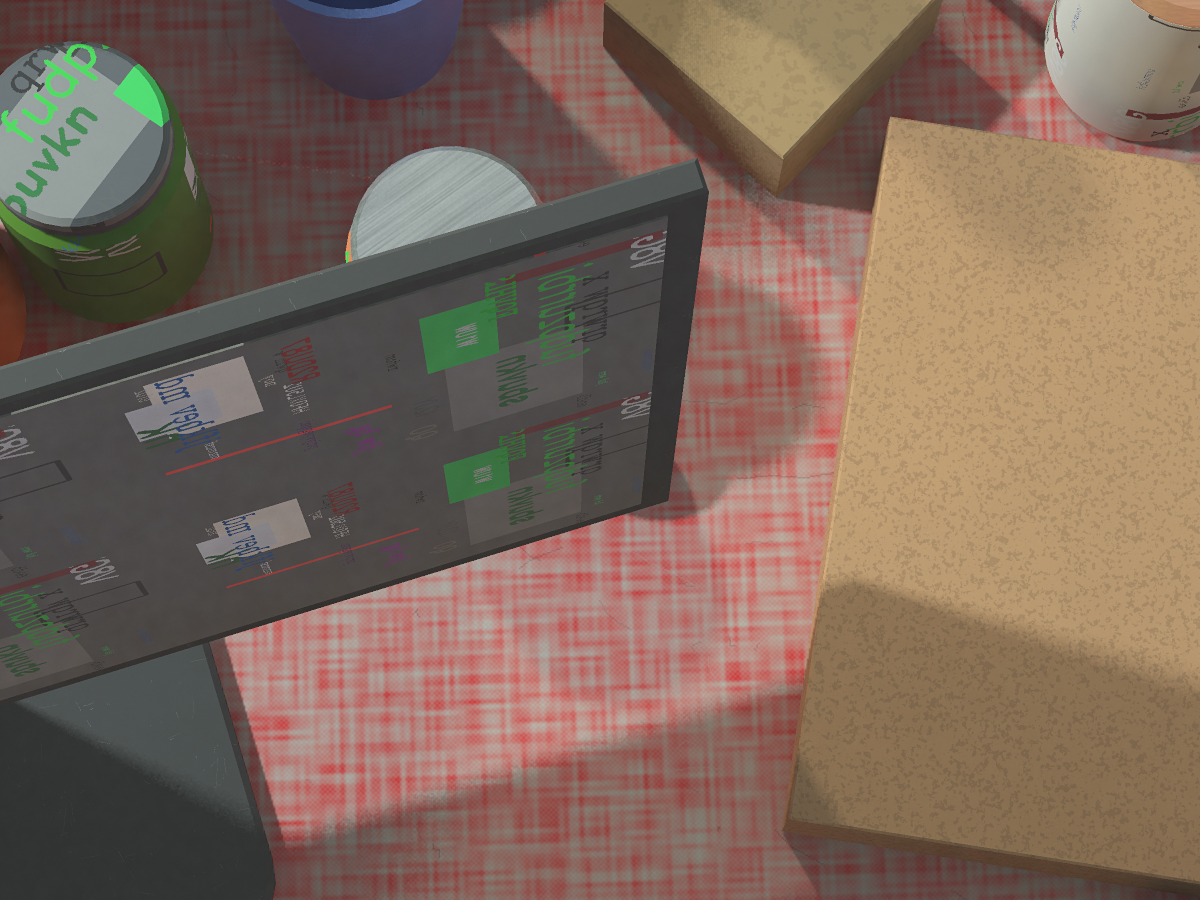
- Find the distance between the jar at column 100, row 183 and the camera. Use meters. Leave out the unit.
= 1.051
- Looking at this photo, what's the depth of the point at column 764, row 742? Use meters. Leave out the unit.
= 1.128
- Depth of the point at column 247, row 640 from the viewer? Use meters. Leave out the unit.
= 1.134
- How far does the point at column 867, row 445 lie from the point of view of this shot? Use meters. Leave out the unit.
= 1.114
